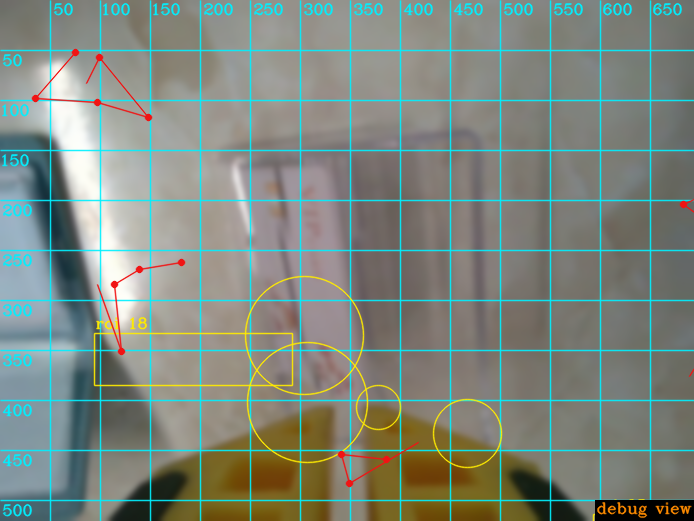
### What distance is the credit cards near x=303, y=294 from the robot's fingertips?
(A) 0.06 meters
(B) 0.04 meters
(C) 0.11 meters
A

